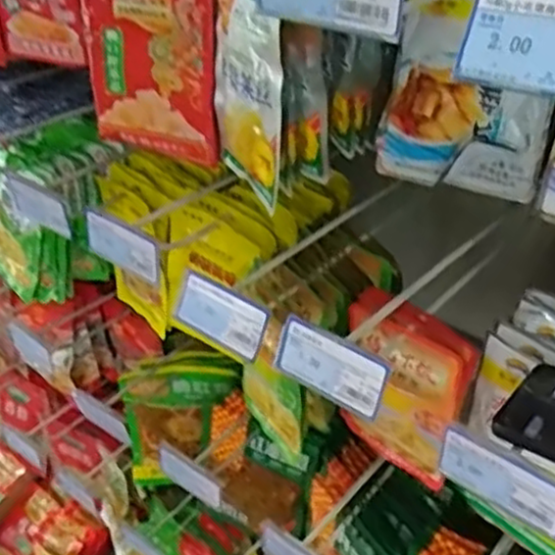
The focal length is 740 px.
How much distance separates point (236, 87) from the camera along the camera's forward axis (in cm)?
50.4

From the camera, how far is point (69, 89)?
1.010m

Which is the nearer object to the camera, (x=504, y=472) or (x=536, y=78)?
(x=536, y=78)

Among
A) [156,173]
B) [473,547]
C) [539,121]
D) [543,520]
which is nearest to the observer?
[543,520]

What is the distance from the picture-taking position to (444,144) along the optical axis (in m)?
0.540

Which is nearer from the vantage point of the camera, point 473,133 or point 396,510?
point 473,133

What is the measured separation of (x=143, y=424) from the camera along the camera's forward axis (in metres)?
0.980

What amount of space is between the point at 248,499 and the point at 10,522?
0.682m

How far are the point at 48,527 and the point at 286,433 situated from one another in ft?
2.801

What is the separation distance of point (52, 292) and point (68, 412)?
1.284 feet

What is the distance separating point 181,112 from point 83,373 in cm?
62.9

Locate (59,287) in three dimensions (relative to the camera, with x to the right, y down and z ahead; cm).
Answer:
(-25.2, 1.2, 84.3)

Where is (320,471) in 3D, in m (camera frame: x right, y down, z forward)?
(0.046, 0.211, 0.809)

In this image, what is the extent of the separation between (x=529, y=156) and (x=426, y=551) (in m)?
0.396

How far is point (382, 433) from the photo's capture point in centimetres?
65.2

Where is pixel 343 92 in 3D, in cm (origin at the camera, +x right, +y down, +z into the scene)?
(5.0, -13.9, 55.7)

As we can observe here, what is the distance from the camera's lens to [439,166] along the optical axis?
55.2 cm

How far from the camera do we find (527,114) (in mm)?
512

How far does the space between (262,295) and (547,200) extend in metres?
0.261

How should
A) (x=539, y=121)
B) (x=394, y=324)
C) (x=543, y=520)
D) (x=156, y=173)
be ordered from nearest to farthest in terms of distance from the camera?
(x=543, y=520) < (x=539, y=121) < (x=394, y=324) < (x=156, y=173)

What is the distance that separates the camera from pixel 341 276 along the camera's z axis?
0.663 metres

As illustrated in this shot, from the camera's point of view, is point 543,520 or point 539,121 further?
point 539,121

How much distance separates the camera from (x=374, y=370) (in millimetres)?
468
